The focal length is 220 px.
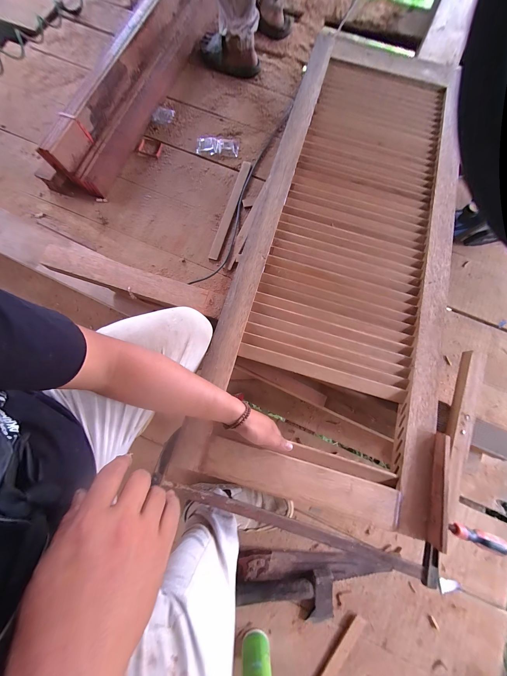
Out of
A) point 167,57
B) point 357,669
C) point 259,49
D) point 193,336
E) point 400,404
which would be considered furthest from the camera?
point 259,49

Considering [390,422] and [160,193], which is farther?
[160,193]

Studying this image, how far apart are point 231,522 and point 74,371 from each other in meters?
0.441

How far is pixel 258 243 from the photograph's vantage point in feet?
1.735

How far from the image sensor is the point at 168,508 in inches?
8.62

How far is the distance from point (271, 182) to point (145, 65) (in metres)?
0.742

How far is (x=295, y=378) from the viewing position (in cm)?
54.3

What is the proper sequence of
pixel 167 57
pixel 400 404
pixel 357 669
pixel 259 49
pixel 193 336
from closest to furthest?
pixel 193 336 < pixel 400 404 < pixel 357 669 < pixel 167 57 < pixel 259 49

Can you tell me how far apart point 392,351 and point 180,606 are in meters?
0.551

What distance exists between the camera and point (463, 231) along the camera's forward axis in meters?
0.707

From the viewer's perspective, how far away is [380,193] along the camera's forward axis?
618 mm

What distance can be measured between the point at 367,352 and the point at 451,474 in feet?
0.921

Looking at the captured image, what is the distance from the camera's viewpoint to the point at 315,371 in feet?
1.629

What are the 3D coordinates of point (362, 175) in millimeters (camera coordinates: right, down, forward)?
(308, -459, 634)

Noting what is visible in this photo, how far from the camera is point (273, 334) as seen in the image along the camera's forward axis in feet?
1.654

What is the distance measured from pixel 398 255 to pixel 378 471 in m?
0.501

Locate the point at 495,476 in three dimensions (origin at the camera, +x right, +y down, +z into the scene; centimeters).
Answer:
(67.0, 38.2, 61.9)

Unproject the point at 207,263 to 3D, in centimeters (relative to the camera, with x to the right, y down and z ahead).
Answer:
(-14.8, -24.1, 72.6)

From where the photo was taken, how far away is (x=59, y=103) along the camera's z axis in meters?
0.866

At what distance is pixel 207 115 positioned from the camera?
32.97 inches

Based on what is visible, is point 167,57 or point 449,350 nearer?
point 449,350

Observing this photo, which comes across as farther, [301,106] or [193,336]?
[301,106]

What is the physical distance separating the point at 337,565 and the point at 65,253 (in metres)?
1.035
